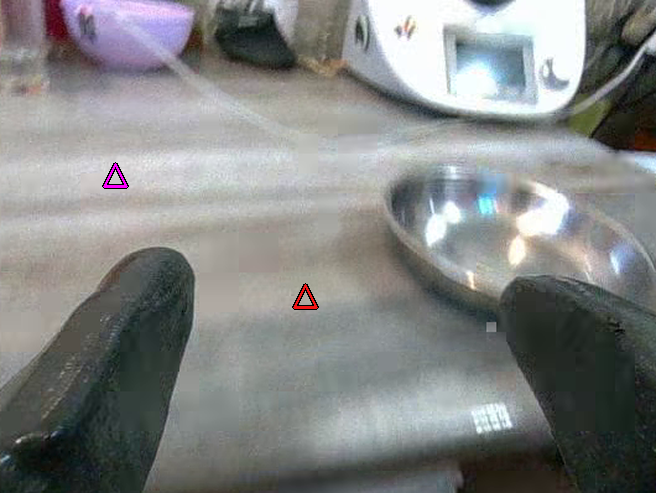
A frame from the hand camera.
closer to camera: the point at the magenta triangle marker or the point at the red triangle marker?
Between the point at the red triangle marker and the point at the magenta triangle marker, the nearer to the camera turns out to be the point at the red triangle marker.
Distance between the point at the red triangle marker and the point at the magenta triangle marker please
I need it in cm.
The point at the magenta triangle marker lies at a distance from the point at the red triangle marker of about 17.3 centimeters.
